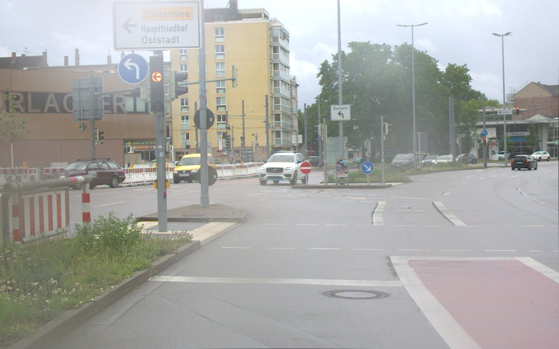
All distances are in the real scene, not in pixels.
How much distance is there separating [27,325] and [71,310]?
16.5 inches

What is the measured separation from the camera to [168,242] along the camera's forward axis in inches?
612

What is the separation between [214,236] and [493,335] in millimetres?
10664

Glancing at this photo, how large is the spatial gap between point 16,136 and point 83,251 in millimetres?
55689

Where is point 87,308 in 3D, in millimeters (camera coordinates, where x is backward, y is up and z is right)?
(-8847, -1214, -1690)

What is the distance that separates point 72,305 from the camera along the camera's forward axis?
8281 millimetres

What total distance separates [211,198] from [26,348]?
20.3 meters

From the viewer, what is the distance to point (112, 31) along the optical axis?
755 inches

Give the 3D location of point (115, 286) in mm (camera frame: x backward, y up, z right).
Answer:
(-10225, -1179, -1664)

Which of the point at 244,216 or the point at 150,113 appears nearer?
the point at 244,216

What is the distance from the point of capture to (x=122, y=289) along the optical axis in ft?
33.6

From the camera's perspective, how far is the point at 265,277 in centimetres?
1255

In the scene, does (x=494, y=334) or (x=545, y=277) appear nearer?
(x=494, y=334)

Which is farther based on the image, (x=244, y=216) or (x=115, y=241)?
(x=244, y=216)

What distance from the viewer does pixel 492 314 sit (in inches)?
386

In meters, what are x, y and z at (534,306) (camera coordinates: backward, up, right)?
(-10.08, -1.37, 2.60)

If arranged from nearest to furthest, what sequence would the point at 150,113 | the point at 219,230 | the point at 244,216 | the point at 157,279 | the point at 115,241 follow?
the point at 157,279, the point at 115,241, the point at 219,230, the point at 244,216, the point at 150,113

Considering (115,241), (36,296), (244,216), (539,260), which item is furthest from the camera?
(244,216)

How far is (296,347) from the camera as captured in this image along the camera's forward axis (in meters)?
7.93

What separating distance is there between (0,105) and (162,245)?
54.8 meters

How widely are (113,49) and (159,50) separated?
89 centimetres

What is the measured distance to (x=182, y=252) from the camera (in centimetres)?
1451

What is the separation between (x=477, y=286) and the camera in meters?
11.8
